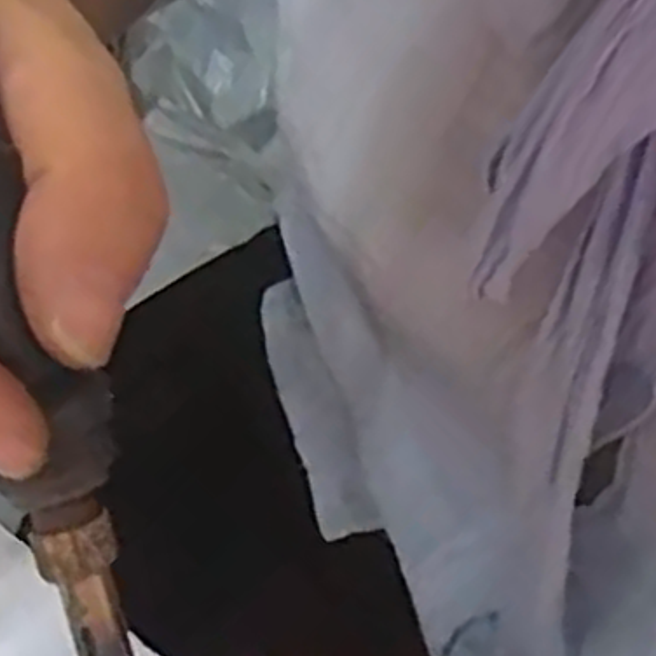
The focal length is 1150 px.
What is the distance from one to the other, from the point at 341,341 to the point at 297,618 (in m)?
0.084

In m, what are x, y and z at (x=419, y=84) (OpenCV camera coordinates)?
(0.019, -0.052, 0.245)

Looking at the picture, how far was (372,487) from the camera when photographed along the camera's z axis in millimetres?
347

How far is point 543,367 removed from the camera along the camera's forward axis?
0.242m

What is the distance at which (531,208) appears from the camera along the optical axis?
0.675 ft

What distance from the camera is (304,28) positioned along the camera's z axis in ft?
0.902

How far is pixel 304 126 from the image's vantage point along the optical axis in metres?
0.276

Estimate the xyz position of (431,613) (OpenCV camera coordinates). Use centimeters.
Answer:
(2.7, 7.6, 32.0)

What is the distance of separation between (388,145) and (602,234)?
55 millimetres

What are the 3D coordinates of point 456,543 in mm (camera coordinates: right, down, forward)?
(33, 56, 313)

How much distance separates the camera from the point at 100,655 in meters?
0.181

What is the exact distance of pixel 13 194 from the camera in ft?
0.549

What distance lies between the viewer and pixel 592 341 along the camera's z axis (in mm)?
229

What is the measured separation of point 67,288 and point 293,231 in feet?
0.711

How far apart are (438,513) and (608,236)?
0.400 feet

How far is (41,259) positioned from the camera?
162 millimetres

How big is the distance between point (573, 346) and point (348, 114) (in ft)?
0.239
